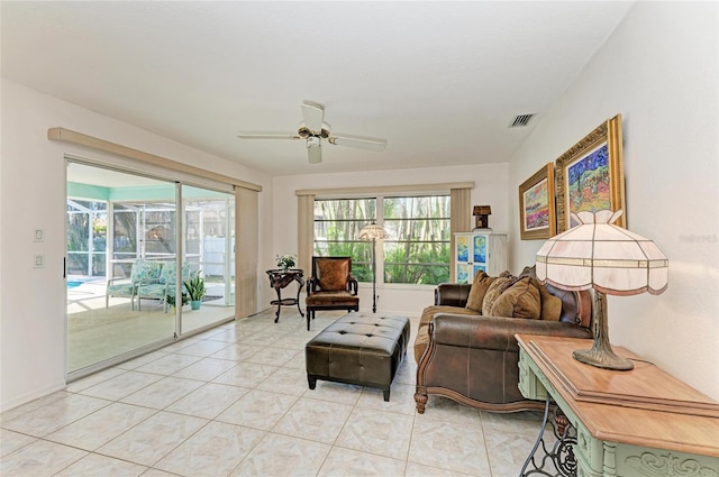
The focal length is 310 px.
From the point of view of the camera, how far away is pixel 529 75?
2.24m

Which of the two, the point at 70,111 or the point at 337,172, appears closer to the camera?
the point at 70,111

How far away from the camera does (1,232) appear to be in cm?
228

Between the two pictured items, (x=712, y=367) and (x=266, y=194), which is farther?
(x=266, y=194)

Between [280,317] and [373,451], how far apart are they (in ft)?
11.5

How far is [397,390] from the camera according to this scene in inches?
103

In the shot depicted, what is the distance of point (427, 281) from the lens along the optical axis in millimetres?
5176

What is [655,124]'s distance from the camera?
1422mm

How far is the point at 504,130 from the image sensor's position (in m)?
3.38

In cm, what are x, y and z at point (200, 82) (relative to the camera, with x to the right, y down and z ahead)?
(-120, -118, 233)

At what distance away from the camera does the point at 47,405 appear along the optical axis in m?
2.37

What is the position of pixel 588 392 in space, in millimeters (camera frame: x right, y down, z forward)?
(798, 537, 1071)

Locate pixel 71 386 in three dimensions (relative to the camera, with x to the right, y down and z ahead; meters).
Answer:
(-2.52, 1.30, 2.69)

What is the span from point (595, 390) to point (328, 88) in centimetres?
243

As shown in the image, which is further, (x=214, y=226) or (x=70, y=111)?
(x=214, y=226)

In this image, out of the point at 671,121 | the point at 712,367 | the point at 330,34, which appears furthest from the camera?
the point at 330,34

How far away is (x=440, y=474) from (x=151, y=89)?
10.9ft

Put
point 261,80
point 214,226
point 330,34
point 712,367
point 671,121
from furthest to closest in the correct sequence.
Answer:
point 214,226 → point 261,80 → point 330,34 → point 671,121 → point 712,367

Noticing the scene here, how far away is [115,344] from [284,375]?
2.04 m

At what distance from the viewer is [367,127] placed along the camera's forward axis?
325 cm

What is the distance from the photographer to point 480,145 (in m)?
3.89

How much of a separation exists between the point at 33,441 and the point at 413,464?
2375 millimetres

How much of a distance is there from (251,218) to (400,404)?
3861mm
